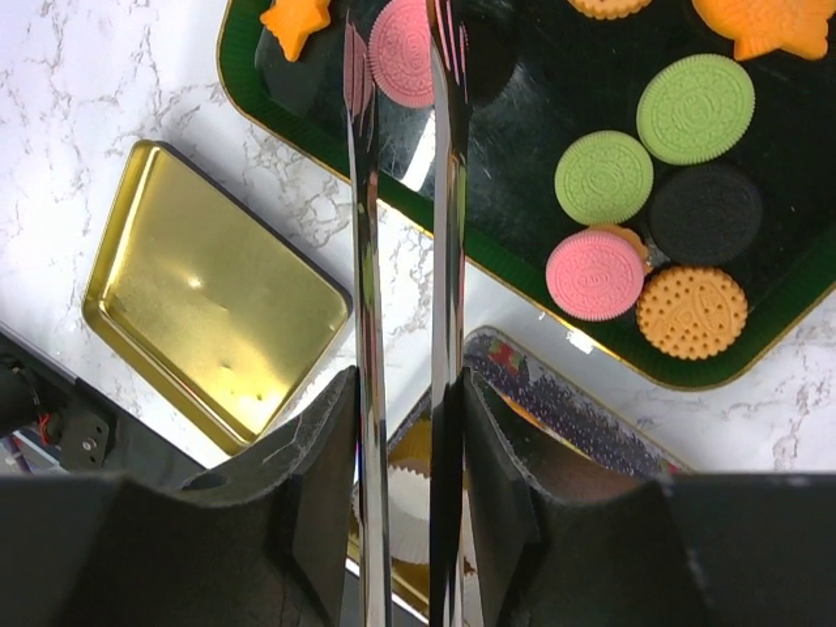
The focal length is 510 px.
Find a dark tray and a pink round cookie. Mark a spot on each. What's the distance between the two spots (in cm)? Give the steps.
Dark tray: pixel (581, 68), depth ~ 23.6 cm
Pink round cookie: pixel (593, 268), depth ~ 24.1 cm
Offset in the image plane ~ 9.3 cm
Depth offset = 24.1 - 23.6 = 0.5 cm
Total distance = sqrt(offset in the image plane**2 + depth offset**2) = sqrt(9.3**2 + 0.5**2) = 9.3 cm
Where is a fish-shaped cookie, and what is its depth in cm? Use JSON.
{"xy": [762, 26], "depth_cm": 19.9}
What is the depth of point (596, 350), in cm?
28.3
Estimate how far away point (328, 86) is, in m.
0.279
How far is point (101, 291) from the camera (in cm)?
39.2
